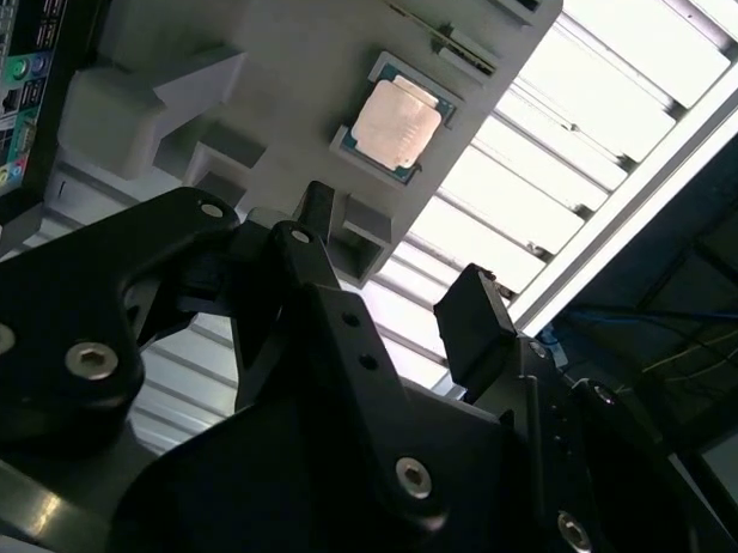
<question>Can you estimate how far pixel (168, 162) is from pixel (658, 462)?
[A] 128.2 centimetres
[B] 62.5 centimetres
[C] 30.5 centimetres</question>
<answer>[C]</answer>
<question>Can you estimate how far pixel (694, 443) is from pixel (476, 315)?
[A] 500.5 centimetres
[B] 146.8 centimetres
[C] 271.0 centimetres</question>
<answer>[B]</answer>
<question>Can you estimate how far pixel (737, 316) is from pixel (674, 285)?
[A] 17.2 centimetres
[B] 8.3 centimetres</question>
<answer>[A]</answer>
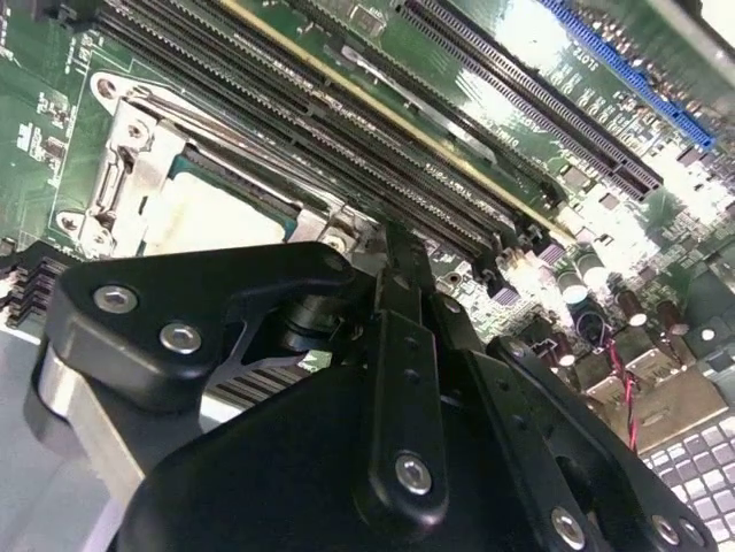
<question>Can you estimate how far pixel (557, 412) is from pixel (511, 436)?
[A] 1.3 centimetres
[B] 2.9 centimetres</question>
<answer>[B]</answer>
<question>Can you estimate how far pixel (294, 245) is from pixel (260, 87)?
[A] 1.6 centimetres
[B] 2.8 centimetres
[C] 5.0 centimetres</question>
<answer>[C]</answer>
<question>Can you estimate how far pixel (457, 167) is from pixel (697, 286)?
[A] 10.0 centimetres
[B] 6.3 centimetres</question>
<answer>[A]</answer>
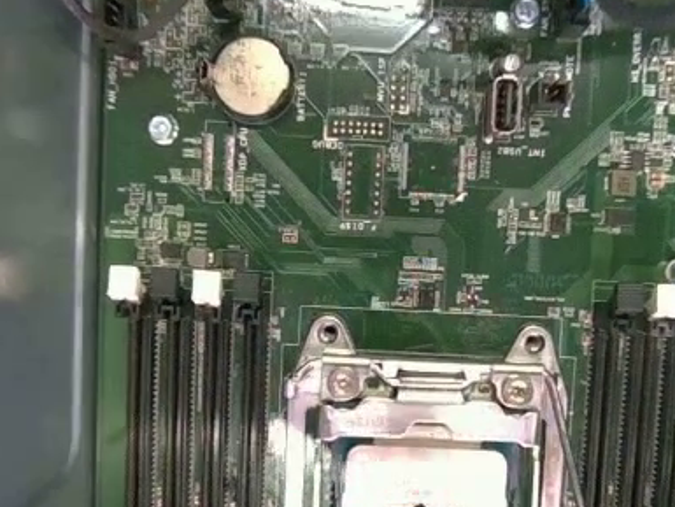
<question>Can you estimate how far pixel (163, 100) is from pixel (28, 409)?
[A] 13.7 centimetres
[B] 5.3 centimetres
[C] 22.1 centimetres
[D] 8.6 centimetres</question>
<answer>[D]</answer>
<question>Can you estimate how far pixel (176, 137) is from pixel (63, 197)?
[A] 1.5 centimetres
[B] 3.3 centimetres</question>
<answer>[B]</answer>
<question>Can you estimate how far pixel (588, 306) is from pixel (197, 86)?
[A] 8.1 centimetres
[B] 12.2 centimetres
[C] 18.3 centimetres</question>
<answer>[B]</answer>
